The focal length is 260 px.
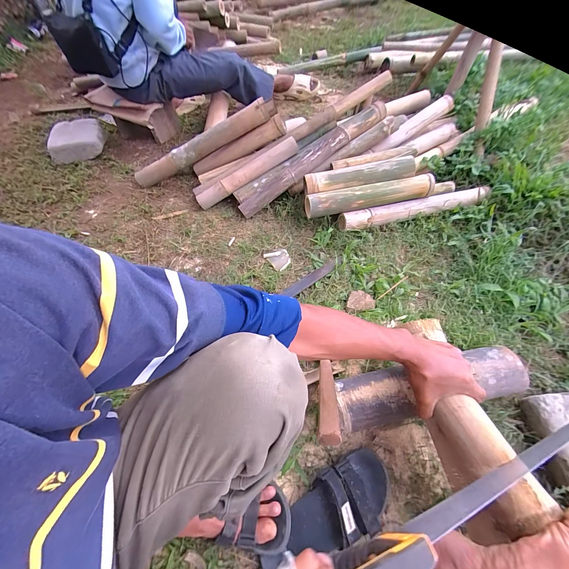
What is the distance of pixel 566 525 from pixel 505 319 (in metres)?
0.492

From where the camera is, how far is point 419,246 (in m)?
0.842

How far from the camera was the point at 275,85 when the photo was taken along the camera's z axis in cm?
137.8

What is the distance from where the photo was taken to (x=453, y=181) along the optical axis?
96.0cm

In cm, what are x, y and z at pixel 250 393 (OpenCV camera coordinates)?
(-2.7, 8.5, 20.1)

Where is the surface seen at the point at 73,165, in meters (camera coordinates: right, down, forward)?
(-0.940, -0.529, 1.144)

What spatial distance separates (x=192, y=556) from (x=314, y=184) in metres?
0.931

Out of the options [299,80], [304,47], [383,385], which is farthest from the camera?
[304,47]

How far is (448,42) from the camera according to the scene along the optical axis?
1114 mm

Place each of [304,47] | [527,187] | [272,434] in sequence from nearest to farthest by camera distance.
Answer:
[272,434] < [527,187] < [304,47]

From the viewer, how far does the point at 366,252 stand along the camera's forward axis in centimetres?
82.5

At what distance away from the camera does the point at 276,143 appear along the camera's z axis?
0.949 metres

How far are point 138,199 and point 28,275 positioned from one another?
983 mm

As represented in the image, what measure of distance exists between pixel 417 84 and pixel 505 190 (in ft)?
3.142

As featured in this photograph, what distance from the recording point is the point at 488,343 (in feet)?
2.009

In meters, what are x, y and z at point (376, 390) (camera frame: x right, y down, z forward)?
(0.186, 0.213, 0.517)

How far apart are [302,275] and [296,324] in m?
0.502

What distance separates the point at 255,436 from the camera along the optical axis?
0.199 meters

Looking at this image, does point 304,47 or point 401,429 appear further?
point 304,47

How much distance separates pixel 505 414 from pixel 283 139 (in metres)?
1.025

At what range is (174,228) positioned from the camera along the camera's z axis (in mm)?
903

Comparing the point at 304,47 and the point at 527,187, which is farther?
the point at 304,47

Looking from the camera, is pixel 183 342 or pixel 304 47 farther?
pixel 304 47
